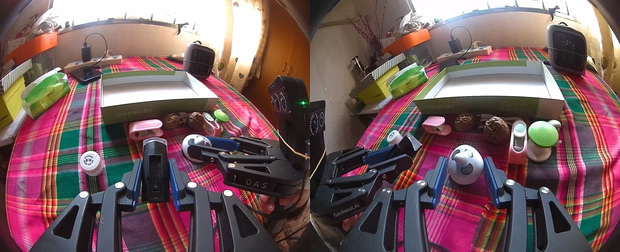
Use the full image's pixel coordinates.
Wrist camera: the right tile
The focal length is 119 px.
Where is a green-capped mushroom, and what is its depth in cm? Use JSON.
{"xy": [542, 136], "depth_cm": 9.5}
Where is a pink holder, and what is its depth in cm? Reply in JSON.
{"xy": [518, 143], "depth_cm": 11.1}
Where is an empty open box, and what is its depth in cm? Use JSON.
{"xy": [484, 106], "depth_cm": 16.1}
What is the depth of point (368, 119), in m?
0.770
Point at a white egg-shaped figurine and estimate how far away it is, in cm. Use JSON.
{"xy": [465, 165], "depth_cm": 10.6}
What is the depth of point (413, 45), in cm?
43.8
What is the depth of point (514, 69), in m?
0.227
